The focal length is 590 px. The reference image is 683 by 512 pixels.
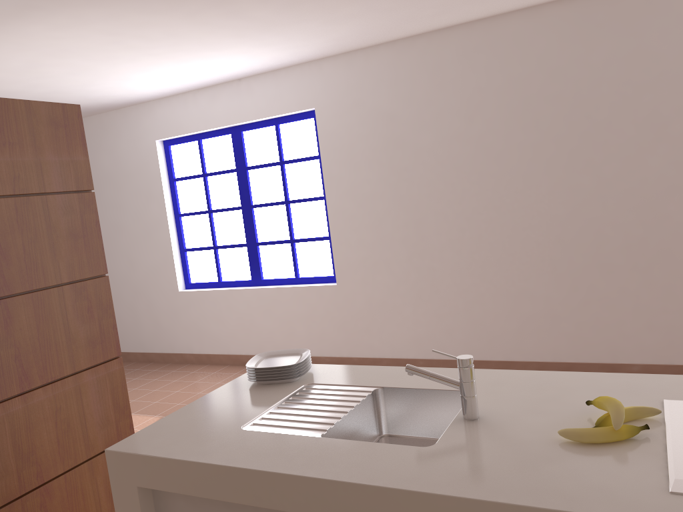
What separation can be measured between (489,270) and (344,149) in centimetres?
145

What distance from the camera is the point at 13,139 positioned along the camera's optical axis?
244 centimetres

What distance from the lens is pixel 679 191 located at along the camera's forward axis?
364cm

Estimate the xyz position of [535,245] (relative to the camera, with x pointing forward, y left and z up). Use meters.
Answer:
(4.08, -1.34, 0.07)

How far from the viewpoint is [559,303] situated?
13.3 ft

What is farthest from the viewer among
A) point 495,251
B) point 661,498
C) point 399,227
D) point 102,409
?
point 399,227

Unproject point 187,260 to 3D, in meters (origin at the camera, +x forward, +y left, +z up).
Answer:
(5.70, 1.48, -0.04)

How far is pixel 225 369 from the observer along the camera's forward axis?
5.36m

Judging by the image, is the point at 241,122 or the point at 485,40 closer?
the point at 485,40

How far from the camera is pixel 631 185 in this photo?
12.3 ft

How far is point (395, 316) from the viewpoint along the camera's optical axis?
15.2 feet

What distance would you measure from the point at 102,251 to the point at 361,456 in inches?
73.0

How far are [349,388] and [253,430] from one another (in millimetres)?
394

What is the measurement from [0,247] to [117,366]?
79 cm

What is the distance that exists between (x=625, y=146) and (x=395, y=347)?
7.17 feet

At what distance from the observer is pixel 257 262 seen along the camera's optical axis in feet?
17.4

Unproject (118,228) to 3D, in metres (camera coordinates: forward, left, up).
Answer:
(5.89, 2.22, 0.28)

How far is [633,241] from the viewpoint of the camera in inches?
150

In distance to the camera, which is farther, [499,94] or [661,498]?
[499,94]

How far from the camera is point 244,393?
2.07 m

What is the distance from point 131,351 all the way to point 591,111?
15.7ft

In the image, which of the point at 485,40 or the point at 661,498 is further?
the point at 485,40

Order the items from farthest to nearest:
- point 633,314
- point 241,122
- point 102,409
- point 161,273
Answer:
point 161,273, point 241,122, point 633,314, point 102,409
